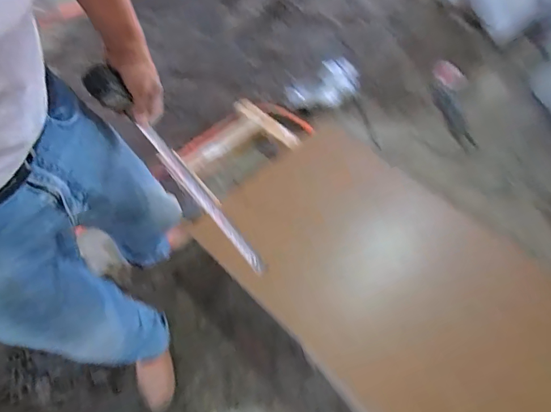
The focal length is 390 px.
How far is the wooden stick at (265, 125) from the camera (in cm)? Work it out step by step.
Edges: (236, 101), (297, 146)
Actual size: about 27.2 cm
Apparent size = sqrt((297 - 236)^2 + (146 - 101)^2) = 76 px
Depth = focal length * actual size / apparent size = 390 * 27.2 / 76 = 139.6 cm
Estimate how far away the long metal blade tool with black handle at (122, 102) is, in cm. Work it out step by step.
Edges: (86, 72), (263, 263)
Actual size: about 39.0 cm
Apparent size = sqrt((263 - 86)^2 + (263 - 72)^2) = 260 px
Depth = focal length * actual size / apparent size = 390 * 39.0 / 260 = 58.5 cm
